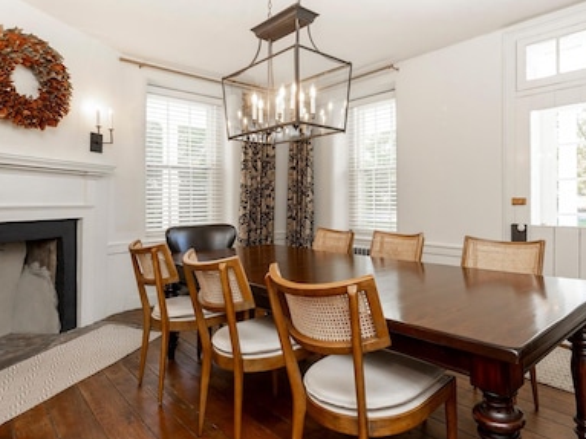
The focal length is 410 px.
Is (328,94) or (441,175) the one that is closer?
(441,175)

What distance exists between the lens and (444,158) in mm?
3563

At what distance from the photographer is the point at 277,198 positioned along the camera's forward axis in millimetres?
5358

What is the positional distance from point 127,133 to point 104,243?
42.9 inches

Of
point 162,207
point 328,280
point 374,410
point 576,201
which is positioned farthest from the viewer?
point 162,207

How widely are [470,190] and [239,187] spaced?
2747 mm

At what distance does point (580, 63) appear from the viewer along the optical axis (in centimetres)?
263

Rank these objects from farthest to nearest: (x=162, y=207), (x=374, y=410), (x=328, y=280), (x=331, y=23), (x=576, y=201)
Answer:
(x=162, y=207), (x=331, y=23), (x=576, y=201), (x=328, y=280), (x=374, y=410)

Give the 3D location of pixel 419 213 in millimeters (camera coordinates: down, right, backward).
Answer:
(-64, 1254, -3807)

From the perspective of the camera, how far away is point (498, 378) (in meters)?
1.06

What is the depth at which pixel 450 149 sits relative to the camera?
3505 mm

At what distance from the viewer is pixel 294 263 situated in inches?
98.2

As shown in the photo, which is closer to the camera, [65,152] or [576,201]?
[576,201]

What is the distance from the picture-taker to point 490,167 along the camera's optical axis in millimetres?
3195

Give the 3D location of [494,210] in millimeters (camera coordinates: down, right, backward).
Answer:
(-78, 1709, -3182)

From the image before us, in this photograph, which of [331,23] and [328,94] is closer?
[331,23]

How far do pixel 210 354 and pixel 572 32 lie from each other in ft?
10.6

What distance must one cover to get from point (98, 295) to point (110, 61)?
2179 mm

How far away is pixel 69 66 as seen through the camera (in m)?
3.76

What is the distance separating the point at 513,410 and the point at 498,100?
277 centimetres

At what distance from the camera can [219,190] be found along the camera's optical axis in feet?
16.5

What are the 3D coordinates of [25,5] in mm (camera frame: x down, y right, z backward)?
(-1616, -1956, -3352)

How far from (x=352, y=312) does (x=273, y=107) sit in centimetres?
165
